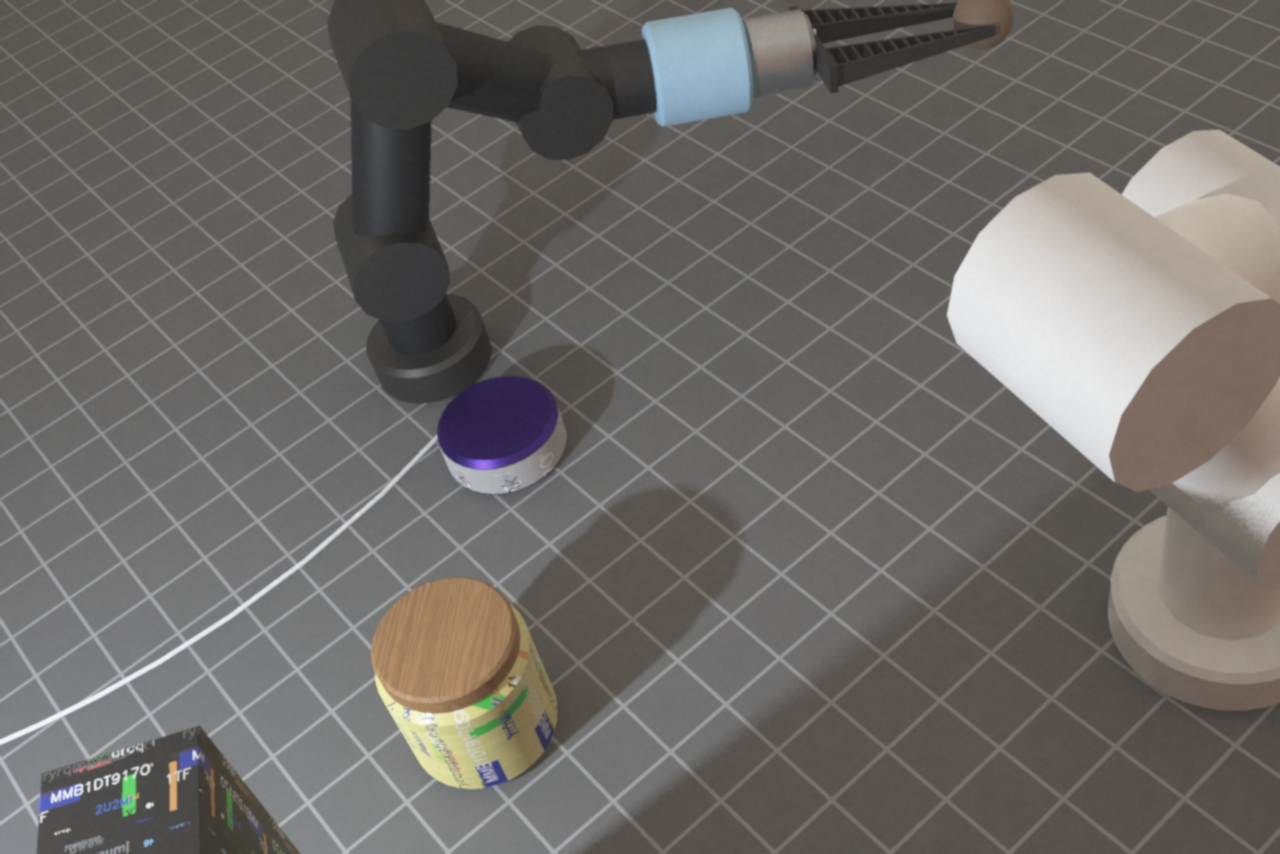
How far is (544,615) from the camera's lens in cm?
89.6

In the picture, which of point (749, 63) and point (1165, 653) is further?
point (749, 63)

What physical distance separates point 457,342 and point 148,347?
284 millimetres

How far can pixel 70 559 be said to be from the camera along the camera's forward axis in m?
1.001

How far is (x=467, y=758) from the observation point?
791mm

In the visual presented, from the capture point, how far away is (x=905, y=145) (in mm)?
1141

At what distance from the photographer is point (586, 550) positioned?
92.5 centimetres

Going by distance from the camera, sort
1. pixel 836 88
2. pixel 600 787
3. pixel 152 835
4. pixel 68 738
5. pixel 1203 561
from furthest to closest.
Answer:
pixel 836 88, pixel 68 738, pixel 600 787, pixel 1203 561, pixel 152 835

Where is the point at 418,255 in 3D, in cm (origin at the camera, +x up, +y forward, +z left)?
(11.4, 95.2, 14.7)

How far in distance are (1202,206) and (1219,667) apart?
0.842 ft

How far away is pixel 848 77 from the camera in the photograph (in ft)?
3.202

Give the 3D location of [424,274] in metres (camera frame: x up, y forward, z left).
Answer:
(0.103, 0.964, 0.145)

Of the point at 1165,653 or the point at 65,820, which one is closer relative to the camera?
the point at 65,820

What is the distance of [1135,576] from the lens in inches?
31.44

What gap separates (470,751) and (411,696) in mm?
53

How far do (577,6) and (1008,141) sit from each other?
0.462m

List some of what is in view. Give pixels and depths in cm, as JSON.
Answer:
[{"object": "jar", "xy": [464, 682], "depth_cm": 75.7}]

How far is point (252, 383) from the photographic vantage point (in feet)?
3.577
